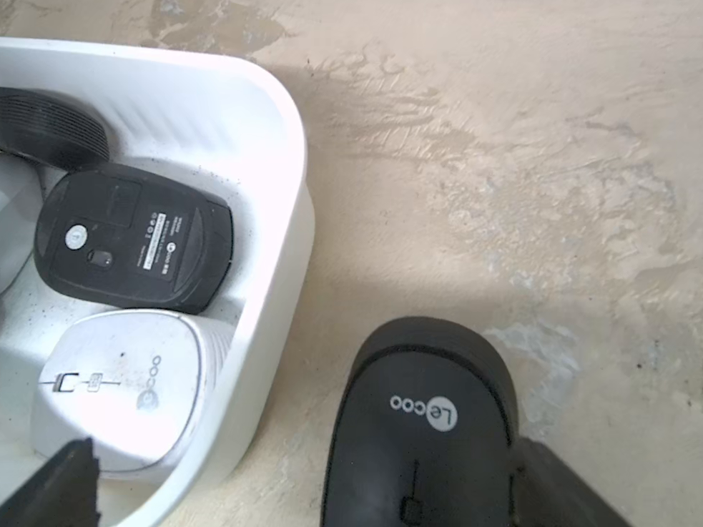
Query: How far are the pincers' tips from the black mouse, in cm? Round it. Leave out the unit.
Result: 7
